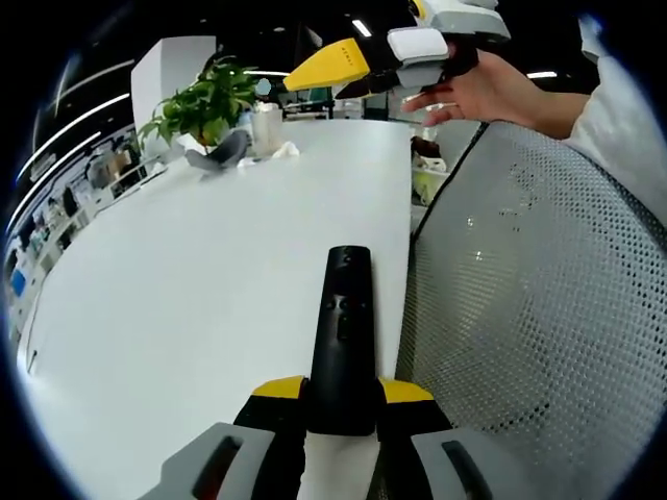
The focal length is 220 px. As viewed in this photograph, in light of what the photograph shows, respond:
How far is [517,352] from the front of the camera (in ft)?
0.27

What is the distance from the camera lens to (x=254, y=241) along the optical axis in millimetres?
233

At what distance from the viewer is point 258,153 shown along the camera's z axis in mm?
486

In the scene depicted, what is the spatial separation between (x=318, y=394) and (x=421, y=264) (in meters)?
0.16

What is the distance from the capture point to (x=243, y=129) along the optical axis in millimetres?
469

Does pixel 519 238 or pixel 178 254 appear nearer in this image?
pixel 519 238

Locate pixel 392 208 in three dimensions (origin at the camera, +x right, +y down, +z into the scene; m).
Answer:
(0.063, -0.076, 0.278)

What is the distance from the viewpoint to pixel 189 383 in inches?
4.53

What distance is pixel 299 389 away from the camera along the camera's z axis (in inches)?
3.51

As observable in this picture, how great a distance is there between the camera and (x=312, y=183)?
343mm

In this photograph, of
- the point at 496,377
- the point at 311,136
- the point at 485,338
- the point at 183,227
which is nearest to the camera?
the point at 496,377

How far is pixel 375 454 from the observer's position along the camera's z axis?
0.09m

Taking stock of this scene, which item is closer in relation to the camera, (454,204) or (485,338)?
(485,338)

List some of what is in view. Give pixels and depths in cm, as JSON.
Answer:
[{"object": "black remote control", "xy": [343, 339], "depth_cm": 11.7}, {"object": "white table", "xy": [208, 260], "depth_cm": 21.0}]

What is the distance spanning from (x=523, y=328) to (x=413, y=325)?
0.11 meters

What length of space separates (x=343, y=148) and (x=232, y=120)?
1.047ft

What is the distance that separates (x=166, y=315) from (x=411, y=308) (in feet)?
0.78

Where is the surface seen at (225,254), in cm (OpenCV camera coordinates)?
(-13.0, -1.4, 21.7)
